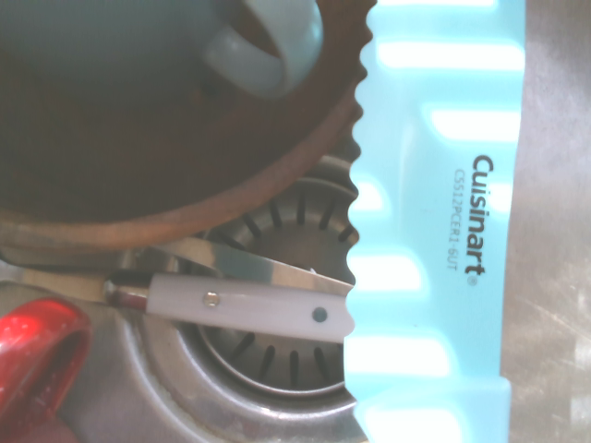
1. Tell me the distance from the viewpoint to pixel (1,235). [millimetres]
142 mm.
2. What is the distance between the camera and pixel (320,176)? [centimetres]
21.0 cm.
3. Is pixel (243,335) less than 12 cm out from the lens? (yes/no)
No.
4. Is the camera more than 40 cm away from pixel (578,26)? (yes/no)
No.
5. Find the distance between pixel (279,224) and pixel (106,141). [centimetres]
7.6 cm.
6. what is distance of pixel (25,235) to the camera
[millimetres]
140 mm.
